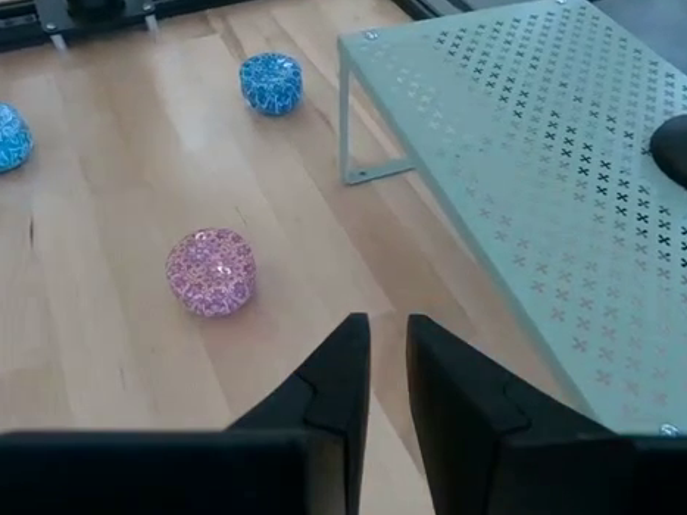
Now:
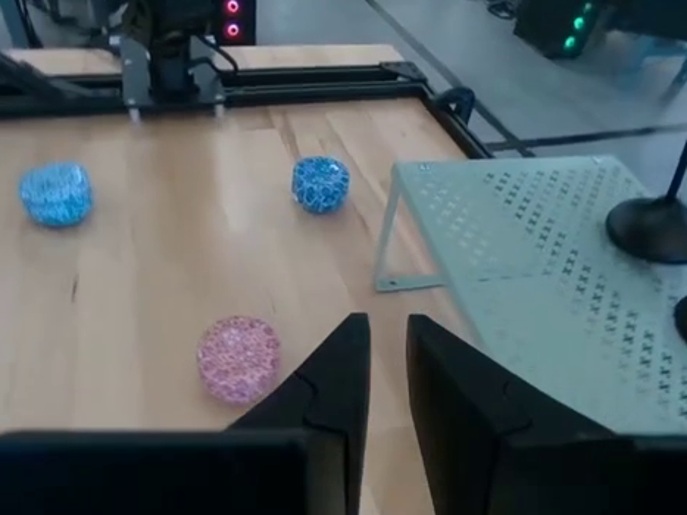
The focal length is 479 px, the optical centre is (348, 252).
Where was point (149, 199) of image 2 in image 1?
[92, 129]
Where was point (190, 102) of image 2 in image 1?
[117, 18]
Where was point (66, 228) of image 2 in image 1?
[9, 173]
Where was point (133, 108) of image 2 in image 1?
[54, 34]
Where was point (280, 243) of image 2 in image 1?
[239, 152]
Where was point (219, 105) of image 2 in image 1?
[150, 16]
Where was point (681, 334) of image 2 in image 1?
[662, 166]
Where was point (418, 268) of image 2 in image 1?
[385, 153]
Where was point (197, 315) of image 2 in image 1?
[164, 238]
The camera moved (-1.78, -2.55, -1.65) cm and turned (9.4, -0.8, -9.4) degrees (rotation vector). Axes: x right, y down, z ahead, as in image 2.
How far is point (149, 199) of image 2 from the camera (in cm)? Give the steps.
Match in image 1: (92, 129)
Lens distortion: small
Corrected for the turn = (92, 129) rotated by (-9.4, 0.8, 9.4) degrees = (125, 173)
Parallax in y = 173 - 199 = -26 px
Pixels from centre = 173 - 252 = -79 px
Depth = (focal length · move down - pixels from centre · move ahead) / parallax = (479 · (-2.55) - (-79) · (-1.65)) / (-26) = (-1221.45 - 130.35) / (-26) = -1351.8 / (-26) = 52.0 cm
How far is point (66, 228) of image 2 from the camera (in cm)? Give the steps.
Match in image 1: (9, 173)
Lens distortion: small
Corrected for the turn = (9, 173) rotated by (-9.4, 0.8, 9.4) degrees = (37, 200)
Parallax in x = 37 - 66 = -29 px
Pixels from centre = 37 - 348 = -311 px
Depth = (focal length · move right - pixels from centre · move ahead) / parallax = (479 · (-1.78) - (-311) · (-1.65)) / (-29) = (-852.62 - 513.15) / (-29) = -1365.77 / (-29) = 47.1 cm
